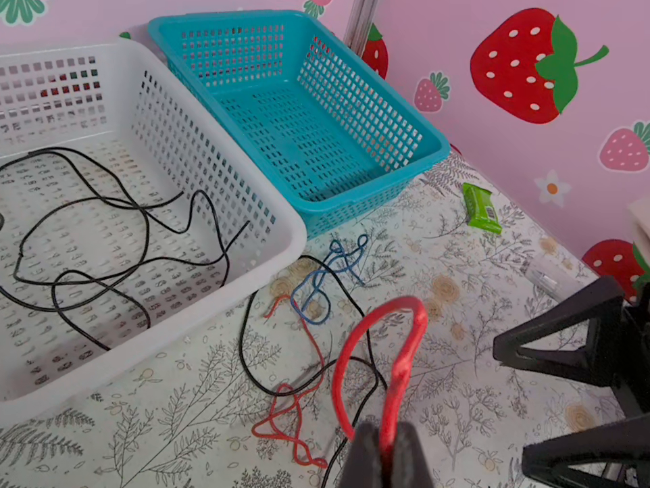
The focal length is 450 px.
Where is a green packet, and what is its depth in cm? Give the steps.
Pixel: (480, 210)
Endpoints: (472, 184), (487, 230)
Size in the image = √((487 − 472)² + (230 − 184)²) = 48 px
Real size ≈ 7.1 cm
Distance from the camera = focal length × real size / size in the image = 450 × 7.1 / 48 = 66.6 cm
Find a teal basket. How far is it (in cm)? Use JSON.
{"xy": [340, 142], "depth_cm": 68.6}
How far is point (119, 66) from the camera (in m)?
0.523
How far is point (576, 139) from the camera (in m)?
0.700
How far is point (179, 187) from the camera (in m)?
0.517
